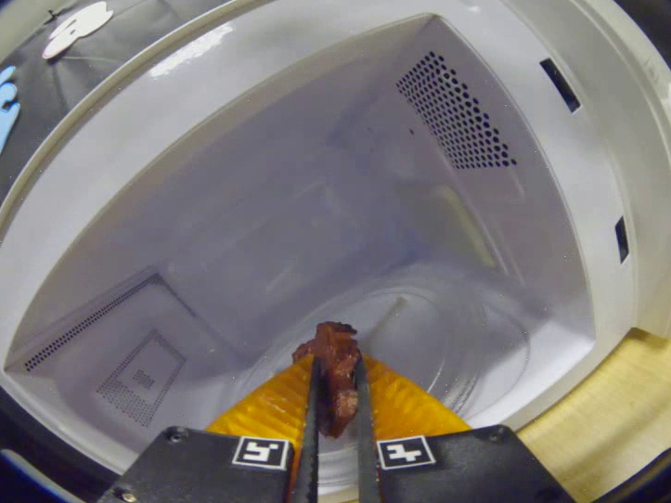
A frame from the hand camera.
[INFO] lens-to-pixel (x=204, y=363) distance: 30.5 cm
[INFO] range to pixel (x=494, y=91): 7.8 cm
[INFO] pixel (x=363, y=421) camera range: 8.4 cm
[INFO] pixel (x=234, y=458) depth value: 5.6 cm
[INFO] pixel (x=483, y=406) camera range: 13.3 cm
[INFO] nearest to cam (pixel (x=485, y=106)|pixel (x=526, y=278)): pixel (x=485, y=106)
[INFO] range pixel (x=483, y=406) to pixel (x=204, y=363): 29.8 cm
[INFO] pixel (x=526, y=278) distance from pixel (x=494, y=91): 12.6 cm
